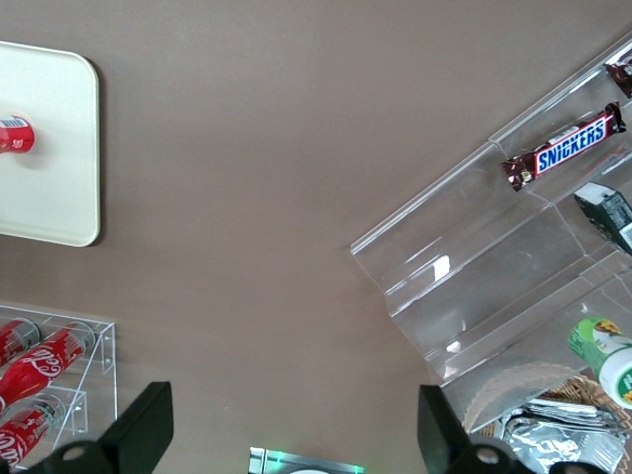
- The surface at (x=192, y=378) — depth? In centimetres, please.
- approx. 67.9 cm
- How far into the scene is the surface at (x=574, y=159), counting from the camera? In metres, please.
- approx. 0.519 m
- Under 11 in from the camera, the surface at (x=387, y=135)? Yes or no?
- no
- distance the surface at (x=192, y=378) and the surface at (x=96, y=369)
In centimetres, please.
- approx. 15.1 cm
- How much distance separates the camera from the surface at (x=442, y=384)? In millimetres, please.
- approx. 609 mm
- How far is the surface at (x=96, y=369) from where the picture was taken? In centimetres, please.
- approx. 69.1 cm
